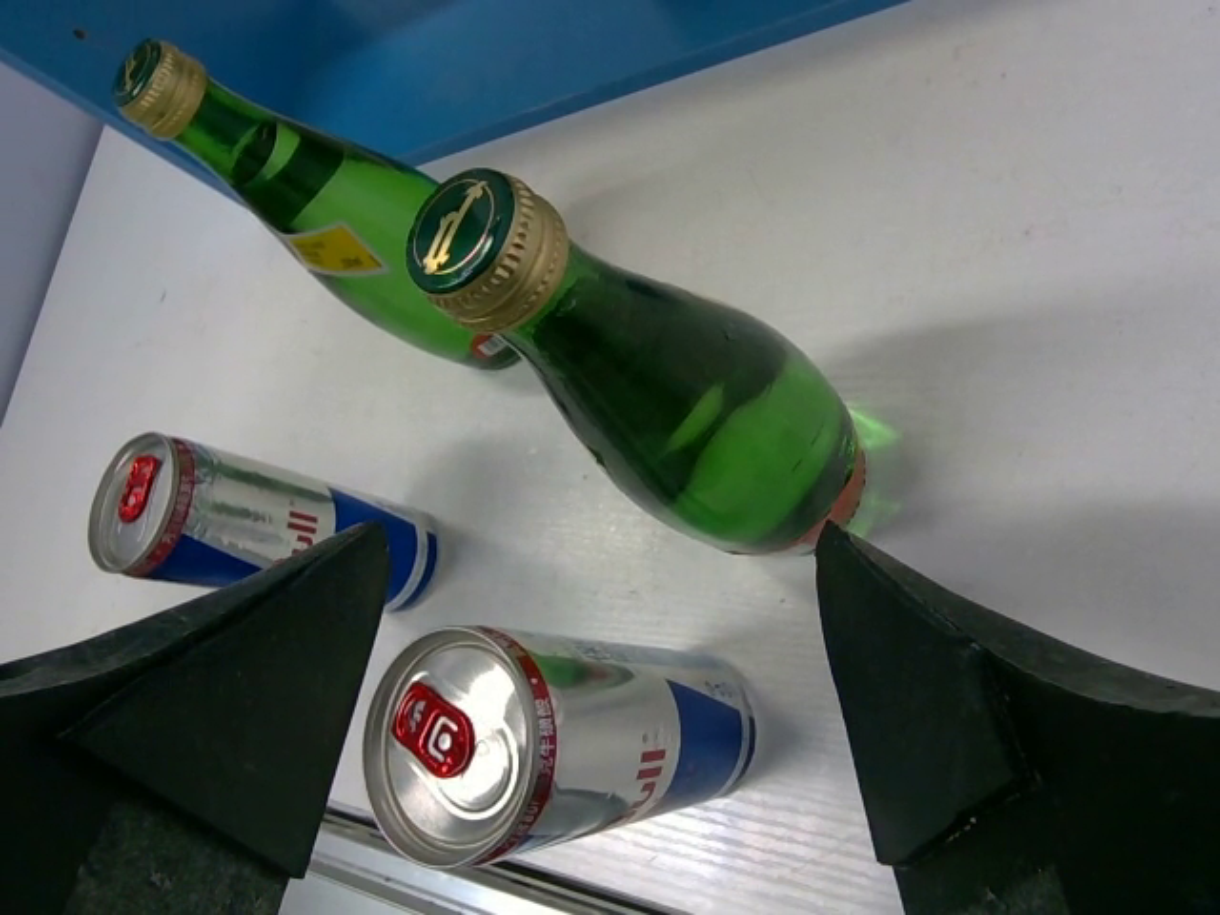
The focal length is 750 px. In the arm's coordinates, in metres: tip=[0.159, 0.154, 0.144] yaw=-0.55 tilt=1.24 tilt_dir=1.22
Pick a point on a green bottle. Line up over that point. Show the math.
Green bottle: at (706, 414)
Where the gripper would land: (815, 612)
Error right in the image ≈ 0.012 m (measured in the arm's xy plane; from this camera angle, the point appears left of the landing spot)
Error up in the image ≈ 0.034 m
Image right, in the arm's axes = (cos(yaw), sin(yaw)) = (cos(-0.55), sin(-0.55)) = (0.853, -0.523)
Image up, in the arm's axes = (-sin(yaw), cos(yaw)) = (0.523, 0.853)
Move = error right × image right + error up × image up = 0.012 × (0.853, -0.523) + 0.034 × (0.523, 0.853) = (0.028, 0.023) m
Goal = tip + move = (0.159, 0.154) + (0.028, 0.023) = (0.187, 0.177) m
Distance to move = √(0.028² + 0.023²) = 0.036 m
Lined up to begin with (within 0.02 m)? 0.036 ≥ 0.02, so no
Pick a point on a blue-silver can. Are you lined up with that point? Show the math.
Blue-silver can: at (515, 742)
Where the gripper would land: (815, 612)
Error right in the image ≈ -0.028 m
Error up in the image ≈ -0.038 m
Image right, in the arm's axes = (cos(yaw), sin(yaw)) = (cos(-0.55), sin(-0.55)) = (0.853, -0.523)
Image up, in the arm's axes = (-sin(yaw), cos(yaw)) = (0.523, 0.853)
Move = error right × image right + error up × image up = -0.028 × (0.853, -0.523) + (-0.038) × (0.523, 0.853) = (-0.044, -0.018) m
Goal = tip + move = (0.159, 0.154) + (-0.044, -0.018) = (0.115, 0.136) m
Distance to move = √((-0.044)² + (-0.018)²) = 0.048 m
Lined up (within 0.02 m)? 0.048 ≥ 0.02, so no
